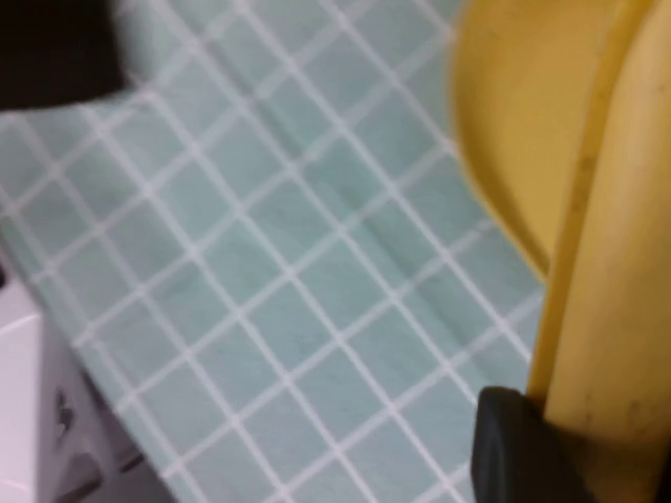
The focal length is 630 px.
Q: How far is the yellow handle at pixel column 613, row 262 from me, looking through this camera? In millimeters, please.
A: 84
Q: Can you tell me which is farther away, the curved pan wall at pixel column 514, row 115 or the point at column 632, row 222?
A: curved pan wall at pixel column 514, row 115
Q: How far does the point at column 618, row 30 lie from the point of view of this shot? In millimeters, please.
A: 83
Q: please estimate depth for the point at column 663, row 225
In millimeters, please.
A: 80
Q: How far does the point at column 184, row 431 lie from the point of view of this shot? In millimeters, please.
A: 386
